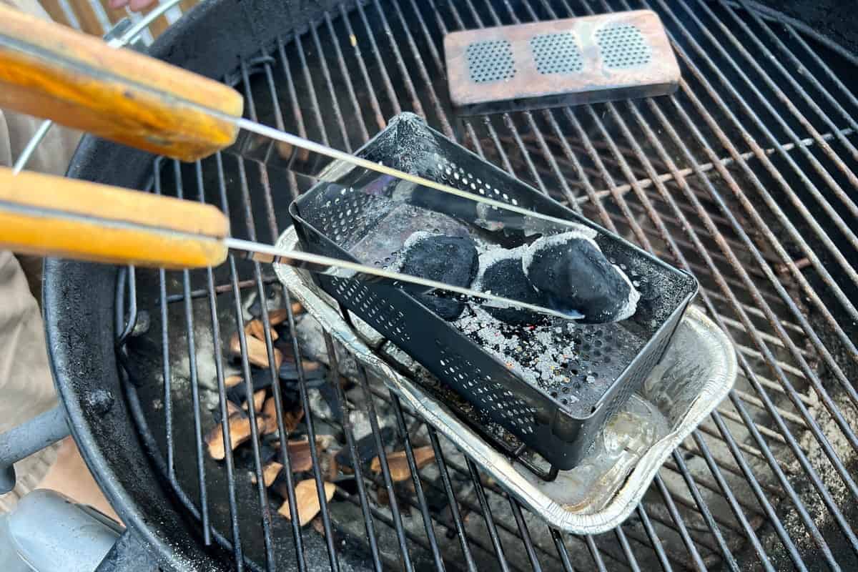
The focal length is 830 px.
the aluminum foil pan breadth = 0.118 metres.
farther from lens, the wood chip @ (x=402, y=462) or the aluminum foil pan = The wood chip.
true length of the aluminum foil pan = 0.200 metres.
the black perforated smoker box @ (x=458, y=353) span across = 0.095 metres.
